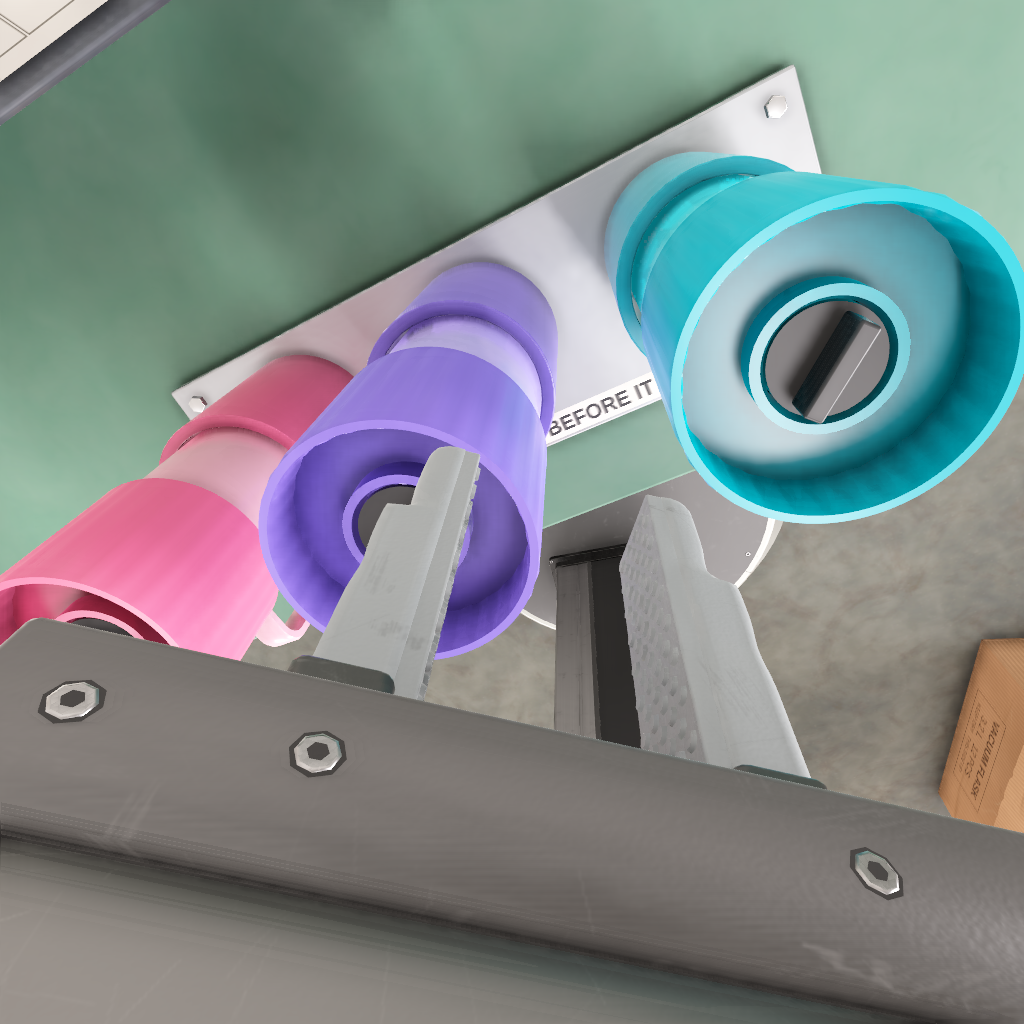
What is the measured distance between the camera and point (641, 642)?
12.5 cm

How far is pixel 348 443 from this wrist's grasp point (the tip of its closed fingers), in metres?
0.09

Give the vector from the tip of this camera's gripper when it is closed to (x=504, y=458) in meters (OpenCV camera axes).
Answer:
(-0.011, -0.016, 0.048)

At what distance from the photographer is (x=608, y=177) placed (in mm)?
384

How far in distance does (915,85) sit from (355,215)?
321 mm

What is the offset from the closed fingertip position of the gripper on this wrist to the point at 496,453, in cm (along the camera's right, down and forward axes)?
(-1.4, -1.7, 4.6)

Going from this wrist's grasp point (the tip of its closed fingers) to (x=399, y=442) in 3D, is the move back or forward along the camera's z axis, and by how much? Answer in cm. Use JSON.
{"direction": "forward", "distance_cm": 6.4}

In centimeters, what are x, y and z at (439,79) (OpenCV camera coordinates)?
(-4.1, -24.2, 37.7)

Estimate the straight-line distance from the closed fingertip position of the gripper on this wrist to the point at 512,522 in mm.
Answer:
76

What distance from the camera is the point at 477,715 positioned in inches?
2.57

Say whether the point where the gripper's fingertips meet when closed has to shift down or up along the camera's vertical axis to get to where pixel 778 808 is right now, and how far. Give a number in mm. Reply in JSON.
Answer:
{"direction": "down", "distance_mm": 28}

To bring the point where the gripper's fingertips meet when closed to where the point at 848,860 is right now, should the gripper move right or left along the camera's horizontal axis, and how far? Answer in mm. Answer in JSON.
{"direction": "right", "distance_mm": 21}

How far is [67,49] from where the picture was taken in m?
0.25

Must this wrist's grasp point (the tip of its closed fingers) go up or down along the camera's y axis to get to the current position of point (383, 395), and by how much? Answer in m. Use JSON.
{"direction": "up", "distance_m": 0.035}

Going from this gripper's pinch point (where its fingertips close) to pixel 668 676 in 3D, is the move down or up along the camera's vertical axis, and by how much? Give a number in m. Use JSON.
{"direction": "down", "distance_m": 0.026}

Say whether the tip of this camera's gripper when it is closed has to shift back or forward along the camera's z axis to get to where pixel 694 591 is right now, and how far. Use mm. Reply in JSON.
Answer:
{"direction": "back", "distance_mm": 36}

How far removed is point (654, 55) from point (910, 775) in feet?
5.71

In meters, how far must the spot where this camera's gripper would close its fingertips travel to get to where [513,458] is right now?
0.06

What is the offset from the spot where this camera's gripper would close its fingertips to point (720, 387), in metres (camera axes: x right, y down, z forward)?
(0.053, -0.037, 0.048)

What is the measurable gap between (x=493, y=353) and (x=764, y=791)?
0.781ft
